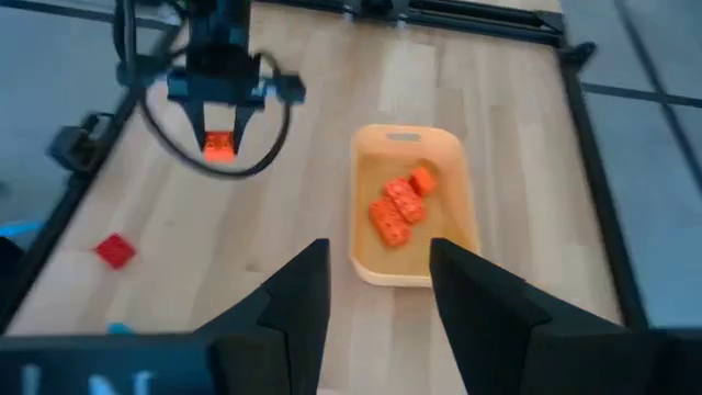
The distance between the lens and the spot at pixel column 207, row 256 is 0.455 metres.
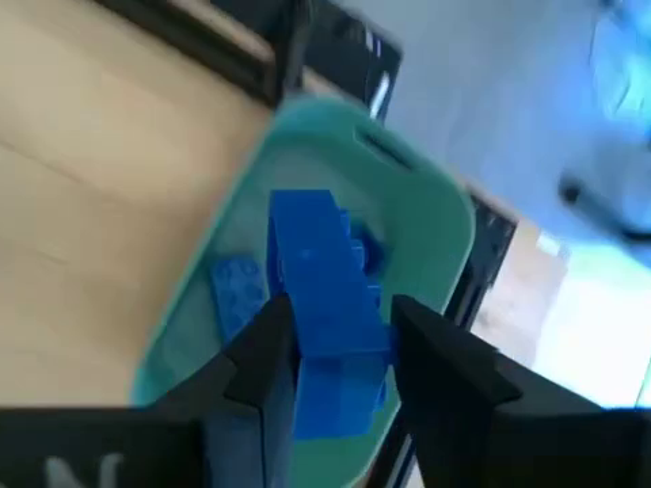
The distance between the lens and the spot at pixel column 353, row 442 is 0.269 metres.
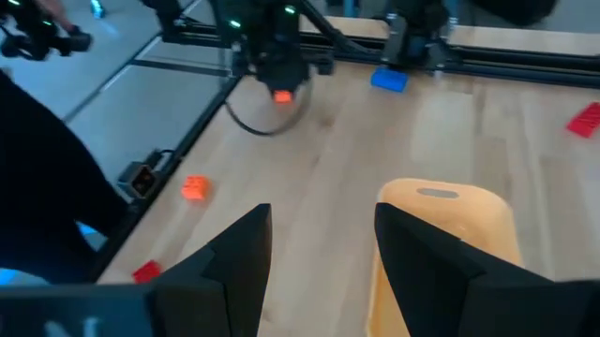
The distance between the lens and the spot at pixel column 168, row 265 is 0.433 metres.
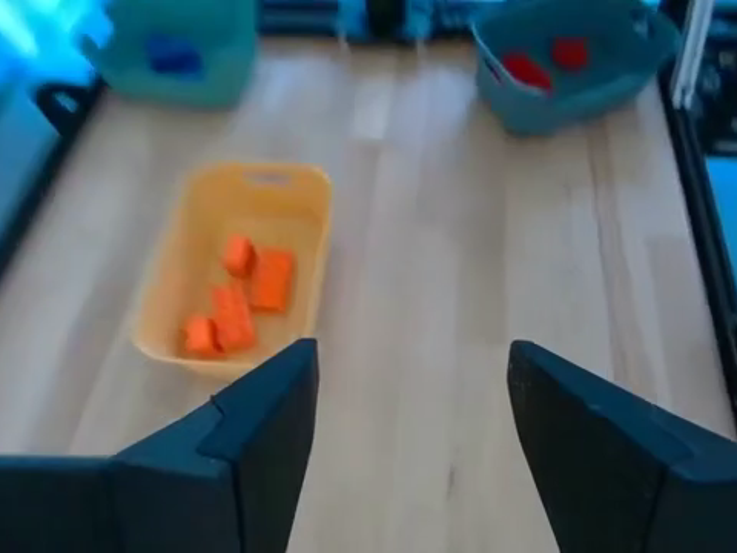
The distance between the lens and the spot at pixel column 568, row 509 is 0.081 metres.
